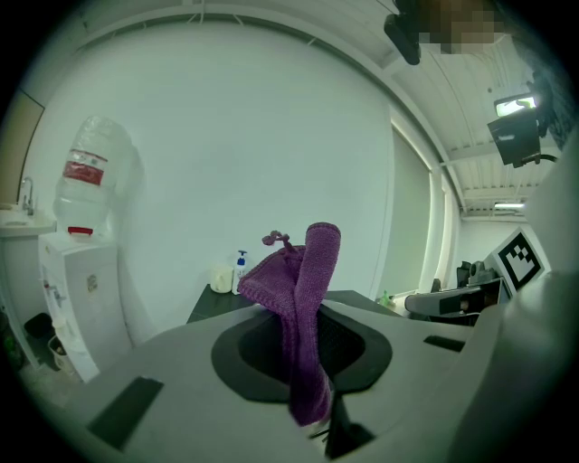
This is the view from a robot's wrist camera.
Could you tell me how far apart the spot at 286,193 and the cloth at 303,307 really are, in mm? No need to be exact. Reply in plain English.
distance from the spot at 286,193 to the cloth at 303,307 is roughly 602 mm

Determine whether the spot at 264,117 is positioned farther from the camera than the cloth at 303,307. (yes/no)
Yes.

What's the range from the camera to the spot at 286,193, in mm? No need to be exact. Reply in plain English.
Along the camera's viewing axis, the spot at 286,193 is 636 mm out.

